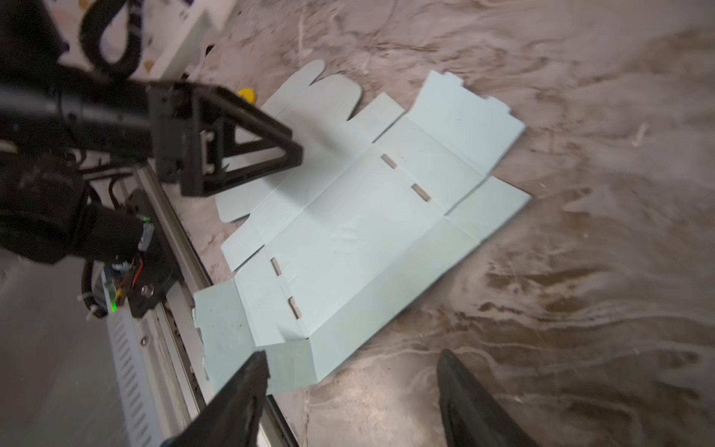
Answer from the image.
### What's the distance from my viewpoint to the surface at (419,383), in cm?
Close to 16.8 cm.

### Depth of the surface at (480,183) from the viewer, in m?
The depth is 0.197 m.

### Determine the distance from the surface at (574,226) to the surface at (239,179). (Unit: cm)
Best guess: 23.3 cm.

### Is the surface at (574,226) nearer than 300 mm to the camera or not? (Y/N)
Y.

